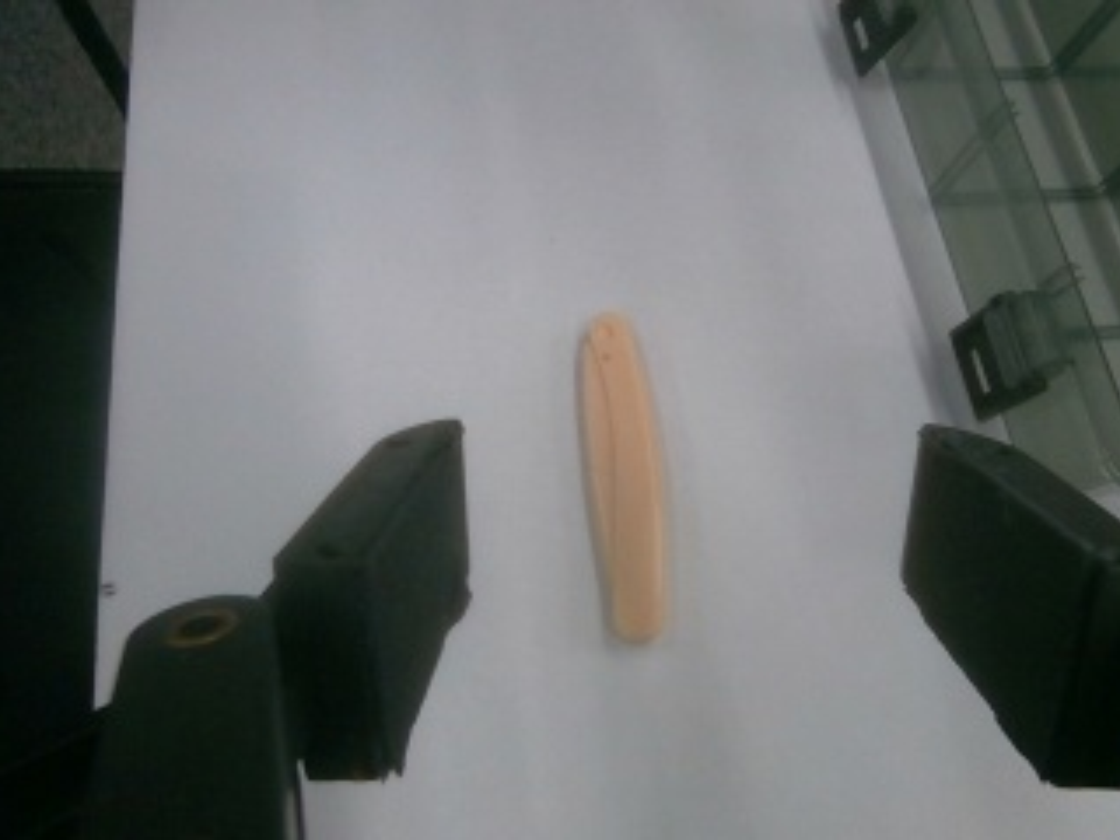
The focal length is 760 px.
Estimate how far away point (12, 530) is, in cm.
18.3
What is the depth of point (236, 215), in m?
0.197
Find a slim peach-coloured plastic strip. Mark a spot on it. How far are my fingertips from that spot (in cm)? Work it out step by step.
Where the fingertips would meet: pixel (678, 464), depth ≈ 11.2 cm
Slim peach-coloured plastic strip: pixel (621, 442), depth ≈ 18.5 cm
Forward = object depth - fingertip depth = 18.5 - 11.2 = 7.3 cm
Right of the fingertips ≈ -0.8 cm
Down from the fingertips ≈ -0.1 cm
Distance = sqrt(forward^2 + right^2 + down^2) = sqrt(7.3^2 + (-0.8)^2 + (-0.1)^2) = 7.3 cm
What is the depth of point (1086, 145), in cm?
24.6
